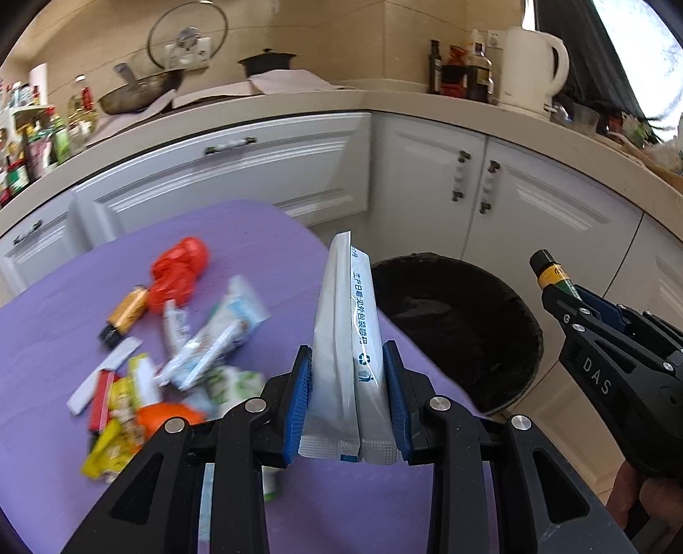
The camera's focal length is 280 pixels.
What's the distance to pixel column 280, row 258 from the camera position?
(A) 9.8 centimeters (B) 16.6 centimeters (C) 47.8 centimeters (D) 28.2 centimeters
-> D
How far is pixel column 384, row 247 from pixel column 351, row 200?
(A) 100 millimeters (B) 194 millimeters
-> B
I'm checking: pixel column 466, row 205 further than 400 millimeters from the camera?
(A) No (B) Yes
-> B
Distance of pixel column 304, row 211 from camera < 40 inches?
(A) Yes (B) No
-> A
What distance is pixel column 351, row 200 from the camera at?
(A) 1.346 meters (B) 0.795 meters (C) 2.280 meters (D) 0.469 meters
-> B
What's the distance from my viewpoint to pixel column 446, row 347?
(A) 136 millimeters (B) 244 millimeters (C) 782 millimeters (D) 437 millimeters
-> D
